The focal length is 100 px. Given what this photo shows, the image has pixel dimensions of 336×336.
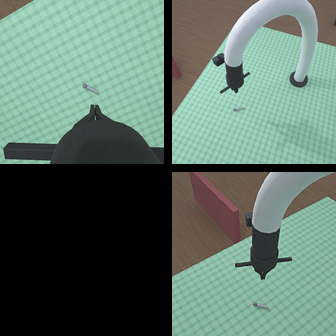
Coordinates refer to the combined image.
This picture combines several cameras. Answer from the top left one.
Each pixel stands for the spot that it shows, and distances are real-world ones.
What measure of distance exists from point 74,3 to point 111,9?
0.091 m

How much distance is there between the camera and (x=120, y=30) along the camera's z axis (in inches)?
9.66

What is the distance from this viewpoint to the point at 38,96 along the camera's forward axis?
28.9cm

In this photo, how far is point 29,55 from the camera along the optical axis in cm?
26.9

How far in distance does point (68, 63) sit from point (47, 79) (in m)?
0.072

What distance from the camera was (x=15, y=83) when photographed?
285 mm

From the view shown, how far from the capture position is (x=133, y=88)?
0.270 metres

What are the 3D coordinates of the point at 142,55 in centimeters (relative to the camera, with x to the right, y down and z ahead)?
(15.9, -6.9, 25.3)

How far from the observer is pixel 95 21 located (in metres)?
0.245

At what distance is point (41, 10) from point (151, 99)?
1.214 feet

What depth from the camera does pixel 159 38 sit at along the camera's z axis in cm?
24.3

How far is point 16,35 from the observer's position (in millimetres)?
262

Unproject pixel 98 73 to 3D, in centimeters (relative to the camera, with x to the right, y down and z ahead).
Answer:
(4.5, -2.2, 26.8)
